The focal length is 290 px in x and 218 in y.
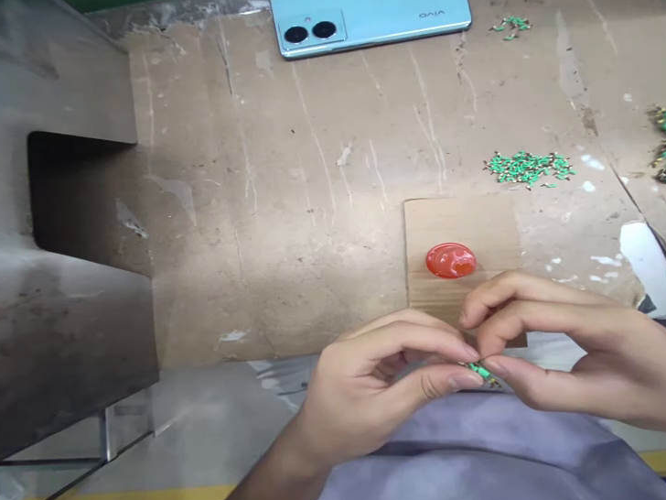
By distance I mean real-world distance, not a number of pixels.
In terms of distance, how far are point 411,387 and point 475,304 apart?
6.8 centimetres

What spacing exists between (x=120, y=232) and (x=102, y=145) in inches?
4.29

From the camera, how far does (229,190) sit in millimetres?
270

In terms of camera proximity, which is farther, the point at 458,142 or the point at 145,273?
the point at 145,273

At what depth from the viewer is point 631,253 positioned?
0.625 ft

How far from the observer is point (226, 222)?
10.65 inches

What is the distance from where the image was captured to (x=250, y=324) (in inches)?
10.31

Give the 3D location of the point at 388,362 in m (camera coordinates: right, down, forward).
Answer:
(0.036, 0.097, 0.183)

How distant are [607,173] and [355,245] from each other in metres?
0.216

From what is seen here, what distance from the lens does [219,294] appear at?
0.885 ft

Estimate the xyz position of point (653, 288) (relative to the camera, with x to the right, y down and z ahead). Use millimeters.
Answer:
(250, 40, 186)

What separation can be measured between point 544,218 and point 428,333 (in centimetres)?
16.5

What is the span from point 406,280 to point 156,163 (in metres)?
0.264

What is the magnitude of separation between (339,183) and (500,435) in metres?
0.340

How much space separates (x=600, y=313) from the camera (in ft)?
0.369

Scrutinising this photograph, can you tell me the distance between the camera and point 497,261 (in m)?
0.211

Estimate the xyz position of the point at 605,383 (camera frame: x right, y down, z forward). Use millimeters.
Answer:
(123, 80, 111)

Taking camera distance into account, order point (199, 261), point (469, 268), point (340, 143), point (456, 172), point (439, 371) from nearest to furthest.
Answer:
point (439, 371) < point (469, 268) < point (456, 172) < point (340, 143) < point (199, 261)

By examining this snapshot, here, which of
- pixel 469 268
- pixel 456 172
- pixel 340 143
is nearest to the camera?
pixel 469 268

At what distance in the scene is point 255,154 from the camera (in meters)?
0.265

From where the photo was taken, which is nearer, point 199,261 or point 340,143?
point 340,143

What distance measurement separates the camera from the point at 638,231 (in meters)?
0.190
